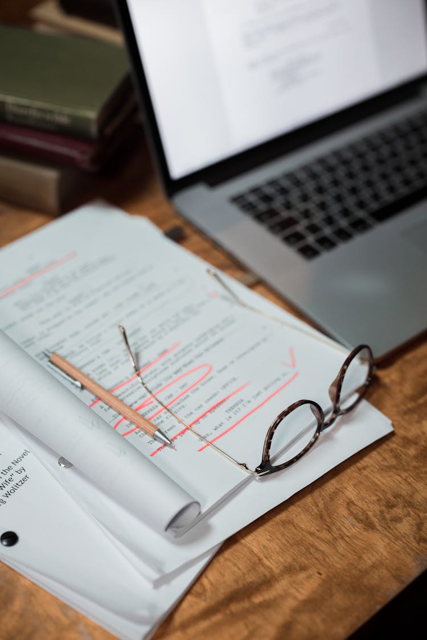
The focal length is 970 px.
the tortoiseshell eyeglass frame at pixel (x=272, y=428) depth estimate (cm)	67
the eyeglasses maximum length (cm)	14
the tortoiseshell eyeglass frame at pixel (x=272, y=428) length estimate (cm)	16
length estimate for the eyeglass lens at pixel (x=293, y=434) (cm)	5
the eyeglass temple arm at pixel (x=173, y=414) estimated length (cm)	14
